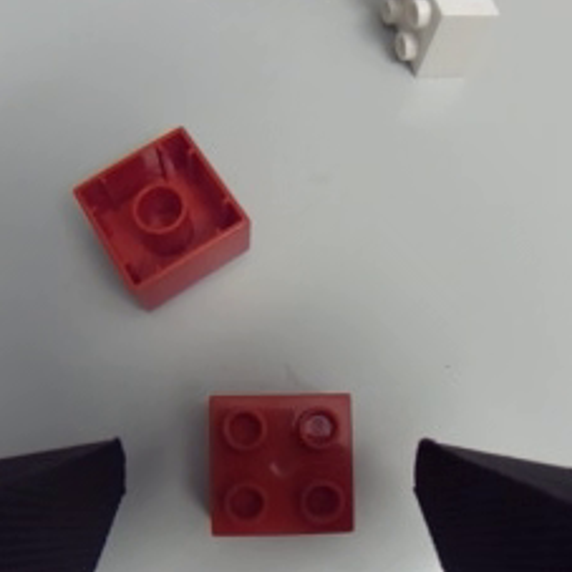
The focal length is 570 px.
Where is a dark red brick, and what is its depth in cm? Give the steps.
Location: (278, 467)
Edge pixels: (211, 467), (352, 463)
Size in the image = √((352 − 211)² + (467 − 463)²) = 141 px
Physical size ≈ 3.1 cm
Distance = focal length × physical size ÷ size in the image = 570 × 3.1 ÷ 141 = 12.5 cm
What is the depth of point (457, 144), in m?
0.165
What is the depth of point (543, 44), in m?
0.178
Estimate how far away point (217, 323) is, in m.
0.148
